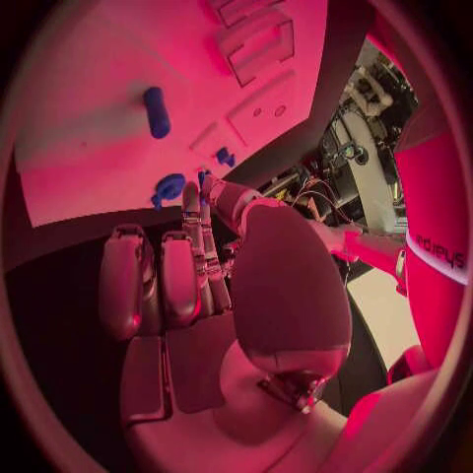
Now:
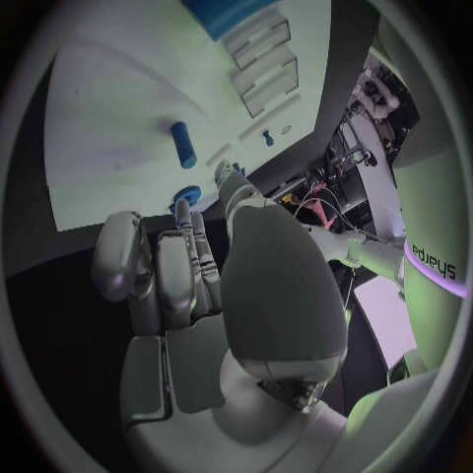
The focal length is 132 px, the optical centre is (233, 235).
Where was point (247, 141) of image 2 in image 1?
[236, 121]
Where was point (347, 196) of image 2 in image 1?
[339, 192]
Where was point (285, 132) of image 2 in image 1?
[279, 114]
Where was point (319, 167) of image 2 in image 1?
[313, 159]
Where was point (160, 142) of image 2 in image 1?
[133, 114]
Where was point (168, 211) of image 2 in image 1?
[151, 203]
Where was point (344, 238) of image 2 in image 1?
[340, 232]
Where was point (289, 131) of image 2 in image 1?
[283, 113]
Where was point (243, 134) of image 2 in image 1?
[232, 112]
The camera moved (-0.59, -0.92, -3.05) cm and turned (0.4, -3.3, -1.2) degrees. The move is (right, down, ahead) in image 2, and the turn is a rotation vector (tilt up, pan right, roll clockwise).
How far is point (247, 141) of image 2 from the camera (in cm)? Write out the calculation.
Same point in image 1: (236, 121)
Lens distortion: too large to triangulate
Depth by eye ≈ 20.2 cm
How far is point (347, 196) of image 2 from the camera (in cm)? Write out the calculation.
Same point in image 1: (339, 192)
Lens distortion: too large to triangulate
Depth by eye ≈ 109.2 cm
